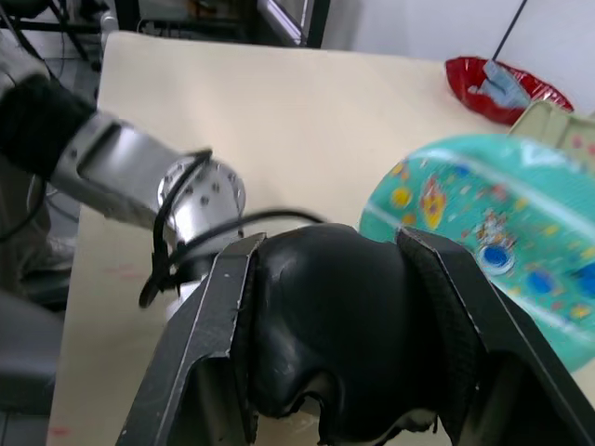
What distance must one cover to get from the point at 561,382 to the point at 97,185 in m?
0.254

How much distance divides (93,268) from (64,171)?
97 millimetres

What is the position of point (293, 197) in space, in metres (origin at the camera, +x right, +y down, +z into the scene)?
(-0.006, -0.022, 0.390)

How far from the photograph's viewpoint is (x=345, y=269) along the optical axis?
0.240 ft

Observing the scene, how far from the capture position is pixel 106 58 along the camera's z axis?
56.9cm

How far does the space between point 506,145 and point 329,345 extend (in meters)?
0.209

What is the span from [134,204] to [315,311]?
0.684ft

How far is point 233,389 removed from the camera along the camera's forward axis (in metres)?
0.059

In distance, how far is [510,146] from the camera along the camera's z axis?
21.9 centimetres

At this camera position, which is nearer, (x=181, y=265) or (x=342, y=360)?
(x=342, y=360)

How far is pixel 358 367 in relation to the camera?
63 millimetres

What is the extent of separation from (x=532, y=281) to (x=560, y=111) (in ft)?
1.055

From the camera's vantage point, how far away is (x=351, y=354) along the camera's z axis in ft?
0.210

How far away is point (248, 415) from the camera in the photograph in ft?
0.212

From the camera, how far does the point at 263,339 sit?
0.218ft

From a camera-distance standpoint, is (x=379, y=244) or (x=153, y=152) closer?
(x=379, y=244)

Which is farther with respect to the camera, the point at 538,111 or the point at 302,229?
the point at 538,111

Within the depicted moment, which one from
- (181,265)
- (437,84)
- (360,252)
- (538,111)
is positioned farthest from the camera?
(437,84)

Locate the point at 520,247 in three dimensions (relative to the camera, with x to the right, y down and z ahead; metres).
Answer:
(0.123, 0.016, 0.200)

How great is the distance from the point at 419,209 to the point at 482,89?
582mm

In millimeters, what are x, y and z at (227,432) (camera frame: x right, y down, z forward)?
(-13, 38, 63)

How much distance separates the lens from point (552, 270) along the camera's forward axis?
193mm

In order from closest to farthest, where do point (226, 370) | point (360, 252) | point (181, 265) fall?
point (226, 370) < point (360, 252) < point (181, 265)
